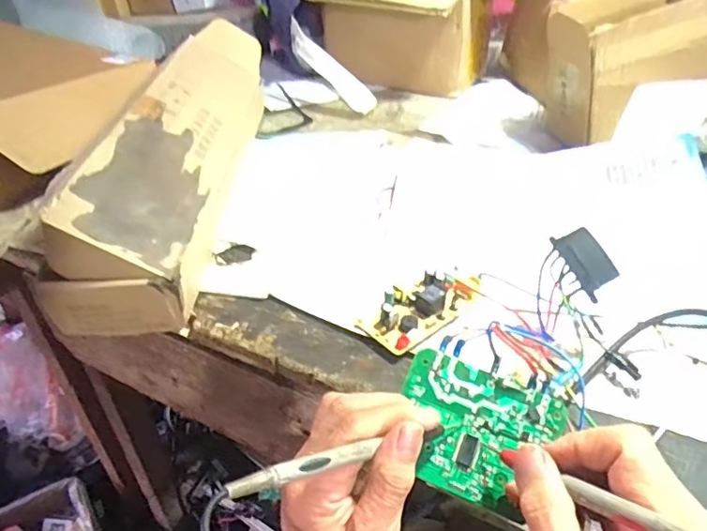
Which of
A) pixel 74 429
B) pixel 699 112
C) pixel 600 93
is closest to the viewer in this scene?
pixel 699 112

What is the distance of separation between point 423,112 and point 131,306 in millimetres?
461

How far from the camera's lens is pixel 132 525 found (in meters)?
1.092

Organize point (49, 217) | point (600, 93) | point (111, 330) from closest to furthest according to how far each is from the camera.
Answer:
point (49, 217) → point (111, 330) → point (600, 93)

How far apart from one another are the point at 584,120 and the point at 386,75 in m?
0.332

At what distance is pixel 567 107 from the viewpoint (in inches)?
23.36

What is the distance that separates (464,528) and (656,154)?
379 millimetres

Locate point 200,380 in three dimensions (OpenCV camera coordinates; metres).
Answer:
(-0.152, 0.114, 0.542)

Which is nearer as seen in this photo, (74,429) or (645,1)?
(645,1)

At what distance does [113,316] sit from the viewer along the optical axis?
1.341 feet

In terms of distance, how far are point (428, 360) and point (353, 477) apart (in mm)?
92

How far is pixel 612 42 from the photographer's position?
1.670 feet

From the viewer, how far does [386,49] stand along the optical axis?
0.766m

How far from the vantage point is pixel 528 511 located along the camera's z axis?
0.802ft

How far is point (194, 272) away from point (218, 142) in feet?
0.559

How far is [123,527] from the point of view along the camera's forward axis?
42.82 inches

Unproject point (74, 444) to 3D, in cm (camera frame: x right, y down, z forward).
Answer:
(-56.9, 36.4, 111.4)

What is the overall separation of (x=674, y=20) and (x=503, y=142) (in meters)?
0.198

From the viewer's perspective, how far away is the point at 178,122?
524 millimetres

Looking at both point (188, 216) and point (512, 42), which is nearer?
point (188, 216)

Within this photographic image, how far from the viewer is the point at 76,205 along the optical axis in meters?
0.390

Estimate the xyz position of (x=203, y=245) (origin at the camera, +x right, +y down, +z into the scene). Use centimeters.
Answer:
(-13.1, -1.8, 47.7)

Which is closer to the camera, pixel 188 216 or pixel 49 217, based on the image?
pixel 49 217
